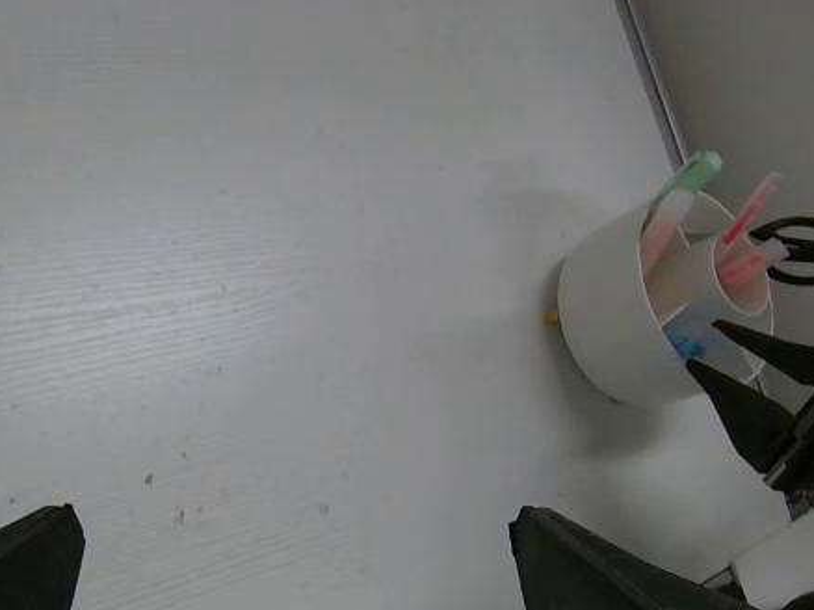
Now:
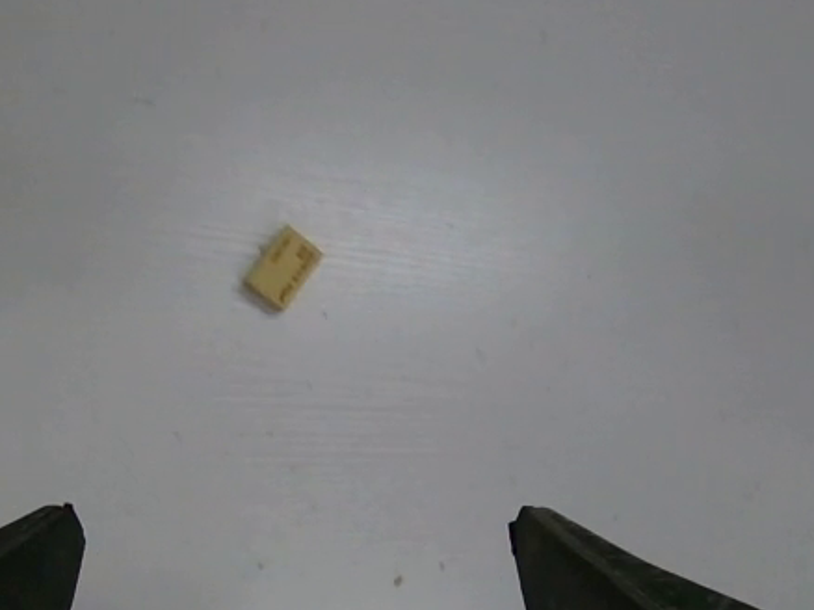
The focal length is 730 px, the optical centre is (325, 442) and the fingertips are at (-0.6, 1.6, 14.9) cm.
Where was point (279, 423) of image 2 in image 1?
out of view
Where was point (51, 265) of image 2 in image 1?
out of view
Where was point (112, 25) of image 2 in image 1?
out of view
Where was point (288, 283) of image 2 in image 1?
out of view
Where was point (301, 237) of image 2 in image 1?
out of view
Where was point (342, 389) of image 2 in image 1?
[36, 327]
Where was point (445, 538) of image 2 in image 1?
[178, 432]
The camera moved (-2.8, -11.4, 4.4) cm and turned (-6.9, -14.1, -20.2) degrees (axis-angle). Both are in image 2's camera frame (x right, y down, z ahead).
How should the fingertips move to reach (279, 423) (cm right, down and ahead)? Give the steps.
Match in image 1: out of view, so can't triangulate
Estimated depth ≈ 34.2 cm
Right of the camera = (x − centre x) × depth ÷ focal length = (279 − 325) × 34.2 ÷ 730 = -2.2 cm
Down from the camera = (y − centre y) × depth ÷ focal length = (423 − 442) × 34.2 ÷ 730 = -0.9 cm
From the fingertips = (right, down, depth) − fingertips = (-2.2, -0.9, 34.2) − (-0.6, 1.6, 14.9) = (-1.6, -2.5, 19.3) cm
Is that point where the fingertips would close? no
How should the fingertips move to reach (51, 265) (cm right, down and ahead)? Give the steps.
Match in image 1: out of view, so can't triangulate
Estimated depth ≈ 31.0 cm
Right of the camera = (x − centre x) × depth ÷ focal length = (51 − 325) × 31.0 ÷ 730 = -11.6 cm
Down from the camera = (y − centre y) × depth ÷ focal length = (265 − 442) × 31.0 ÷ 730 = -7.5 cm
From the fingertips = (right, down, depth) − fingertips = (-11.6, -7.5, 31.0) − (-0.6, 1.6, 14.9) = (-11.0, -9.1, 16.1) cm
Is that point where the fingertips would close? no
